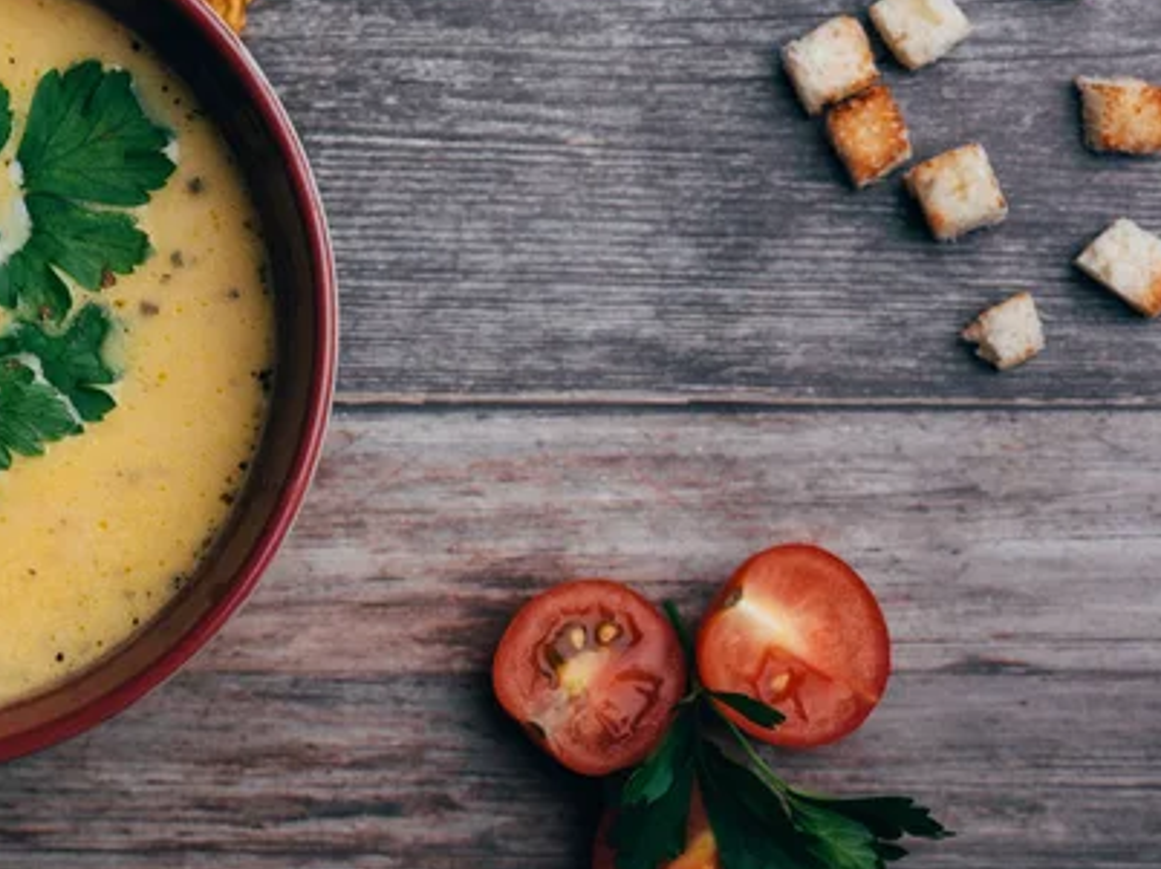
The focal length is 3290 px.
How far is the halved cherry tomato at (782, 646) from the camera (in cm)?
55.2
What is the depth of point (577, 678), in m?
0.55
